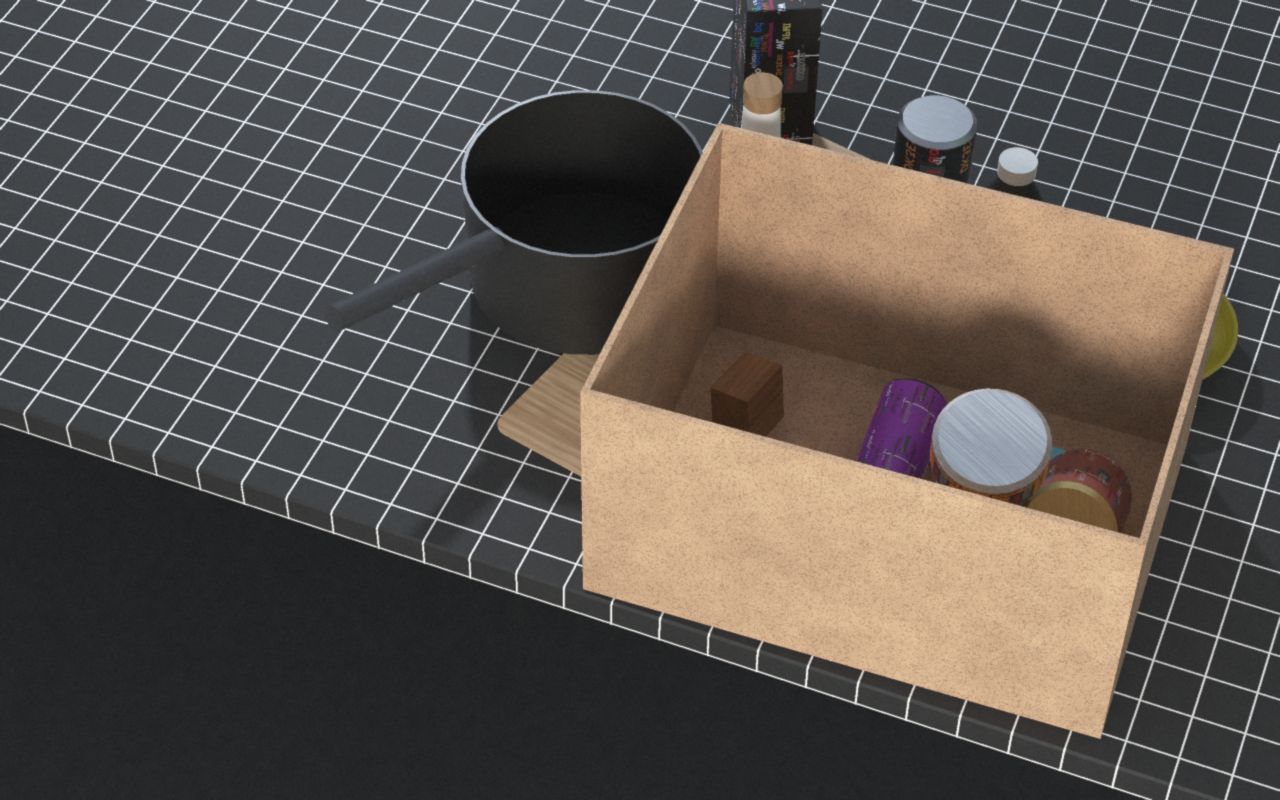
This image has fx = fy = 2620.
Input: Which is closest to the camera between the can at column 991, row 445 and the box at column 780, row 53?
Output: That would be the can.
Input: The surface at column 1234, row 349 and the block at column 749, row 395: distance?
Output: Roughly 0.44 m.
Input: how far apart the pot at column 559, row 203 and the surface at column 1165, row 515
Output: Looks like 0.59 m.
Input: Give the 3D distance separating the can at column 991, row 445 and the box at column 780, row 53.
Output: About 0.50 m apart.
Input: Tell me the distance from the viewpoint to the surface at column 575, row 492.
Output: It's 2.06 m away.
Input: What distance is the pot at column 559, row 203 from the camera at?
Output: The camera is 2.27 m from the pot at column 559, row 203.
